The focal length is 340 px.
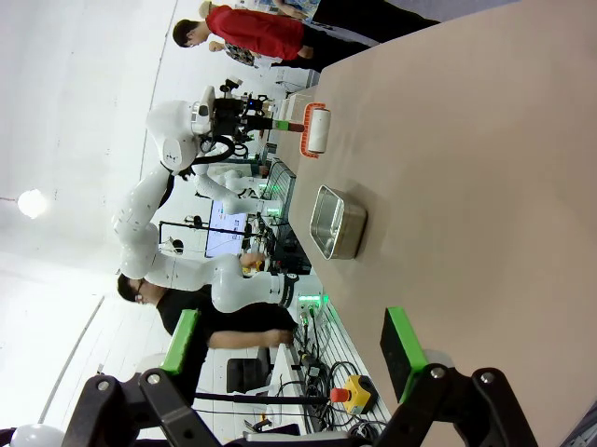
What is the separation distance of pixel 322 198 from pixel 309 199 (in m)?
0.278

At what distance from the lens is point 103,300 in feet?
11.214

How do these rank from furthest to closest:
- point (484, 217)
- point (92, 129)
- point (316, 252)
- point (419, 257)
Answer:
point (92, 129) > point (316, 252) > point (419, 257) > point (484, 217)

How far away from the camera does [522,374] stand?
25.7 cm

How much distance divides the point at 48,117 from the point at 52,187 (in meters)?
0.862

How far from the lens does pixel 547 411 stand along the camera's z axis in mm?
215

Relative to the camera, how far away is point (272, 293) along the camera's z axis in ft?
3.816

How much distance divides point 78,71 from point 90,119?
625mm

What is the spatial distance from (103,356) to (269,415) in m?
2.144

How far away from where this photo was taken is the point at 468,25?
38.9 cm

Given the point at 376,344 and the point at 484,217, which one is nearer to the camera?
the point at 484,217

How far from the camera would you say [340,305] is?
0.713 metres

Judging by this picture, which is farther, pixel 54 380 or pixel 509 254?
pixel 54 380

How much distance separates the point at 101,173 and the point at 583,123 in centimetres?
420.0

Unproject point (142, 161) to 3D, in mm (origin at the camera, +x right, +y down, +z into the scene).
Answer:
(-1813, -796, 3561)

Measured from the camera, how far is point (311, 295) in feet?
3.882

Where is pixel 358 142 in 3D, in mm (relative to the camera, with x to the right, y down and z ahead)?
(134, -202, 745)

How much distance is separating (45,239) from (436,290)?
4.622 m

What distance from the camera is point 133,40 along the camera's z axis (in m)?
3.084

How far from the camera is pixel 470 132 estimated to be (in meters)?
0.388

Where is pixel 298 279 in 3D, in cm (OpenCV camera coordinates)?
(-0.6, 17.7, 120.2)

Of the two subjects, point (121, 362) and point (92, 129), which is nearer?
point (121, 362)

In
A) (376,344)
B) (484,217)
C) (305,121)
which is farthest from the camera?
(305,121)
